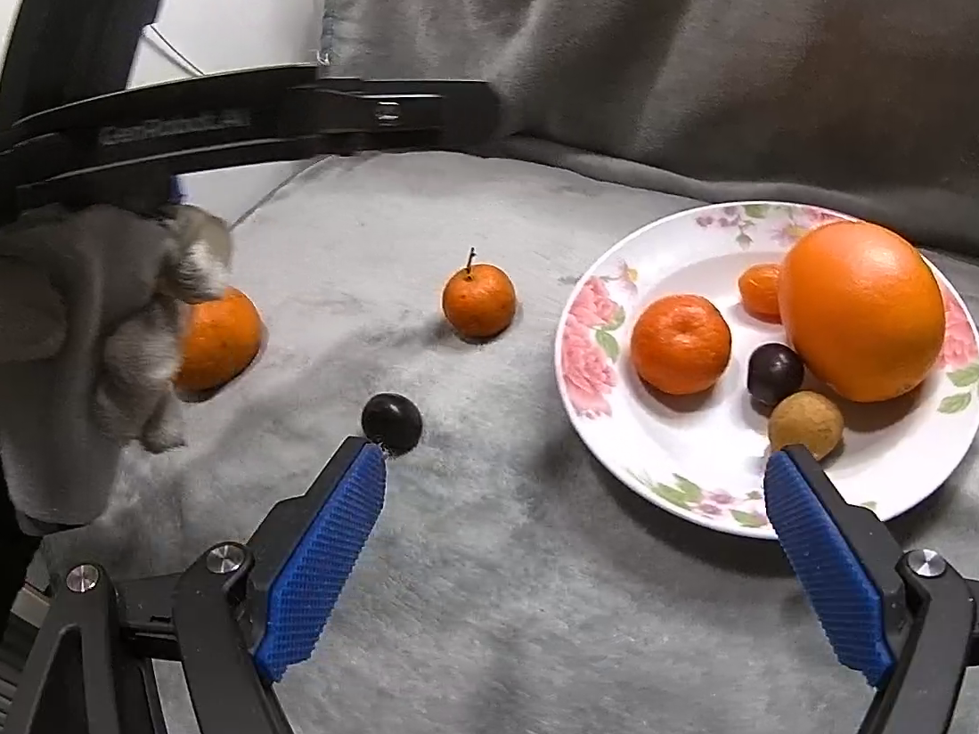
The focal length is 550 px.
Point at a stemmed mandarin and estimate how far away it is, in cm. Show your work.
Pixel: (478, 300)
Opposite edges: (455, 332), (503, 271)
Size in the image = √((503 − 455)² + (332 − 271)²) = 78 px
Actual size ≈ 3.8 cm
Depth = focal length × actual size / size in the image = 550 × 3.8 / 78 = 26.8 cm
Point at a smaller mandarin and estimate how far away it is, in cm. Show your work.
Pixel: (763, 291)
Opposite edges: (759, 263), (759, 320)
Size in the image = 320 − 263 = 57 px
Actual size ≈ 2.6 cm
Depth = focal length × actual size / size in the image = 550 × 2.6 / 57 = 25.1 cm
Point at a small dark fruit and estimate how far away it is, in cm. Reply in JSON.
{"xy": [391, 422], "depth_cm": 22.0}
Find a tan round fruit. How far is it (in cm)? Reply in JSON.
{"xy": [805, 425], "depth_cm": 17.6}
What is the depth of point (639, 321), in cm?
21.9
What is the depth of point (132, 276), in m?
0.119
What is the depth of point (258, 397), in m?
0.263
